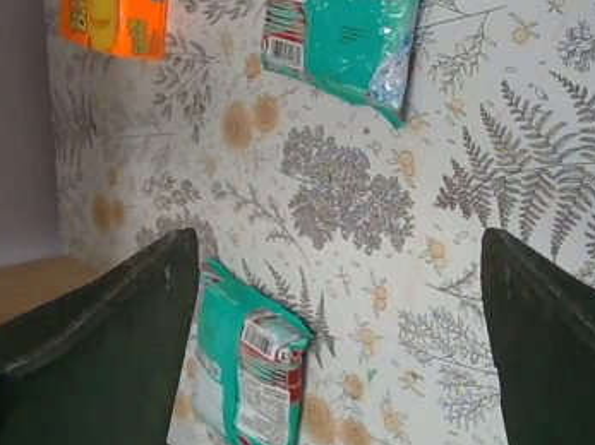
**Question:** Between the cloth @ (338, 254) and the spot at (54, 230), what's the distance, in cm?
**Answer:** The distance is about 51.3 cm.

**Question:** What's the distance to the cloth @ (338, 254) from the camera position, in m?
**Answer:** Roughly 0.485 m.

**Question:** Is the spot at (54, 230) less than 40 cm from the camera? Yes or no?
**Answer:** No.

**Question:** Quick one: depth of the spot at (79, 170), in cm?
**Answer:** It's roughly 79.4 cm from the lens.

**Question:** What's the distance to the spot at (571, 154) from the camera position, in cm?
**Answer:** Approximately 33.8 cm.

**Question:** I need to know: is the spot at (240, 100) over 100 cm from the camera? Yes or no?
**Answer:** No.

